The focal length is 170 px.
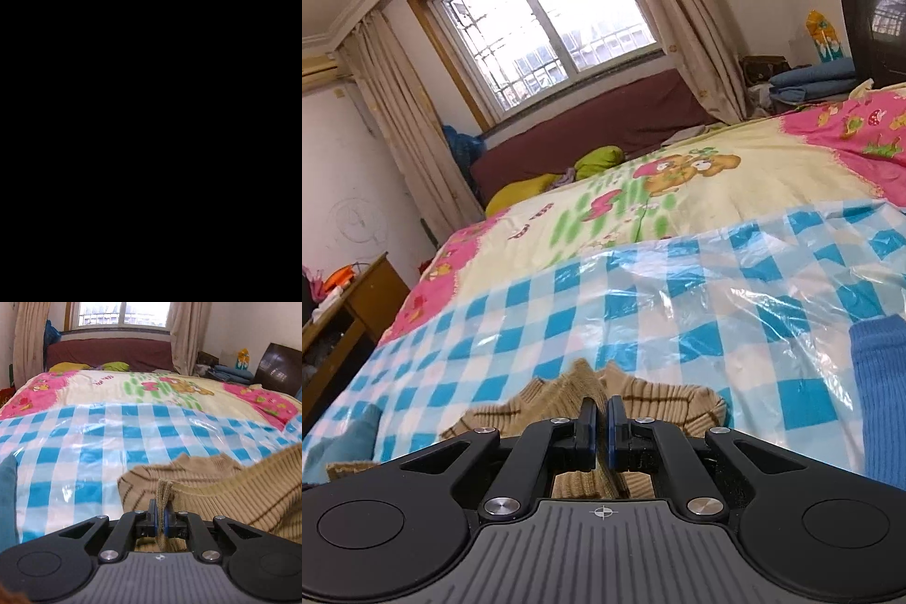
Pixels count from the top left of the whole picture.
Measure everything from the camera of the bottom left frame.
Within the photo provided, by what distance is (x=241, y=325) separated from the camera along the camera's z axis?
145.5 cm

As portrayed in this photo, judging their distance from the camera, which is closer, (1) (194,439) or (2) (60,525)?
(2) (60,525)

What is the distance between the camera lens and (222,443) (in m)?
0.521

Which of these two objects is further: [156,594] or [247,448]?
[247,448]

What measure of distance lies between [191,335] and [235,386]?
107.9cm

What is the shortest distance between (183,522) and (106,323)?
253.9 centimetres

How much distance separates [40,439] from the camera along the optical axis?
1.362ft

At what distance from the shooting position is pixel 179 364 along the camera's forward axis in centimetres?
189.8

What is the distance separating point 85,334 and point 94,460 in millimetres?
2166

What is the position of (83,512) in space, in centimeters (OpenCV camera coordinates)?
(-12.1, 10.4, 27.5)

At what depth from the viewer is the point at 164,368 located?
77.01 inches

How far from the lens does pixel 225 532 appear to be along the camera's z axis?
0.071 m

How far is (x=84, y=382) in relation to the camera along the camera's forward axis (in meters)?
0.856

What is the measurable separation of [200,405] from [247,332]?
160.7cm

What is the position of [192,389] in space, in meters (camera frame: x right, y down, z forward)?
(0.245, -0.378, 0.954)

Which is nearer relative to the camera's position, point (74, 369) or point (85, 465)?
point (85, 465)

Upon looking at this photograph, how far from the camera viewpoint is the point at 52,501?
0.919 ft
